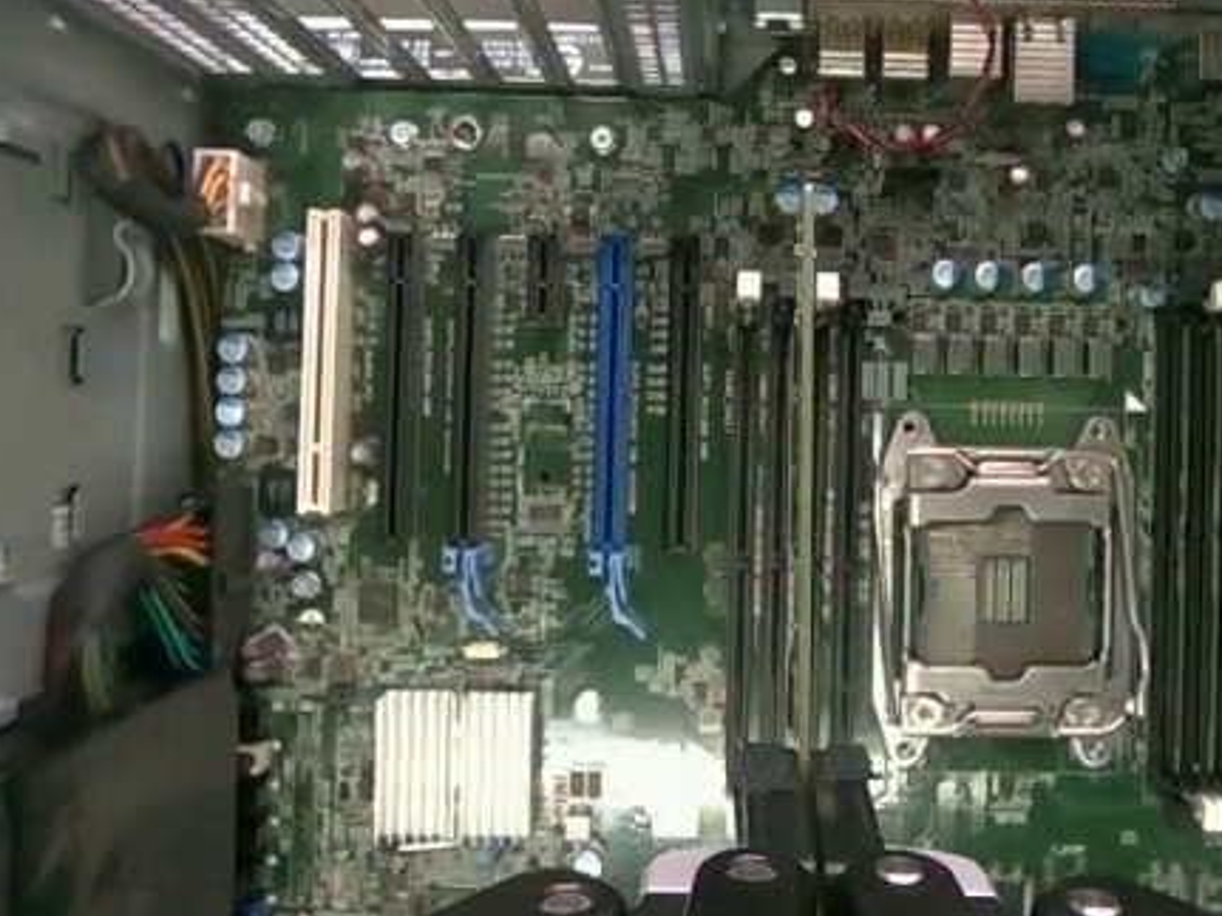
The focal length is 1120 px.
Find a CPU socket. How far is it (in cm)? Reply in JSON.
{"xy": [1010, 633], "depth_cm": 32.6}
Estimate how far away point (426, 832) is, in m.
0.314
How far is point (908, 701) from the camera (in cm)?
32.3
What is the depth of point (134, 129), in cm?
27.0
